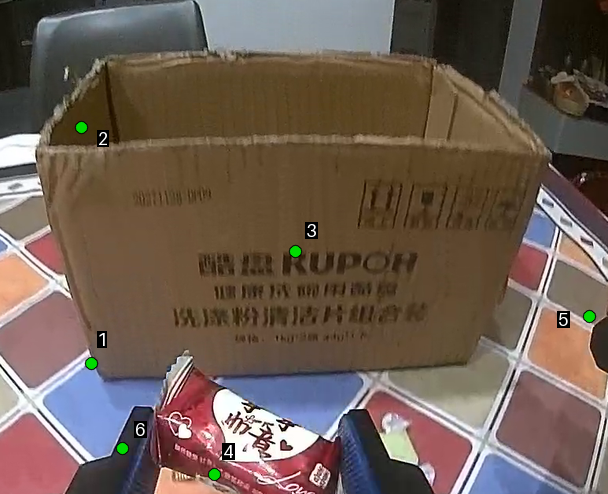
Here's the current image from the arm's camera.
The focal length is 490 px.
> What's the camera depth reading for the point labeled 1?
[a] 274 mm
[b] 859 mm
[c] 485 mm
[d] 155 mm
[a]
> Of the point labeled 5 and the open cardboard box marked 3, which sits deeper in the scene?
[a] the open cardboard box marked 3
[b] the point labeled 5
[b]
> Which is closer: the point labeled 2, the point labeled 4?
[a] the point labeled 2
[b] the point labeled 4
[b]
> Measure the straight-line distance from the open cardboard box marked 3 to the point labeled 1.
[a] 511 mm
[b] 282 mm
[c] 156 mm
[c]
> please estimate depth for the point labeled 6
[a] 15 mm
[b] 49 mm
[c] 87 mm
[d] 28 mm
[c]
